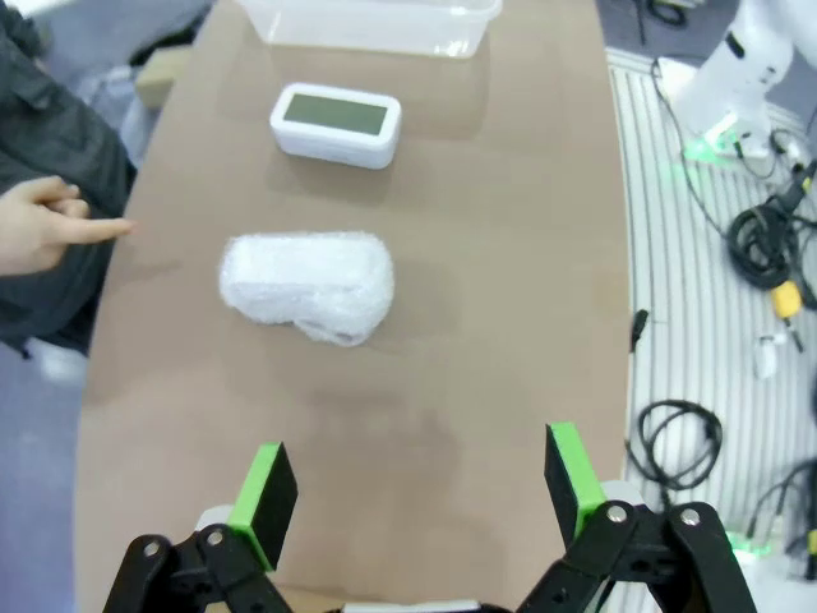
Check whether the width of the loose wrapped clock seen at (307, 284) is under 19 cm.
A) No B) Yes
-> B
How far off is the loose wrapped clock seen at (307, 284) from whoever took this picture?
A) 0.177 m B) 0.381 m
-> B
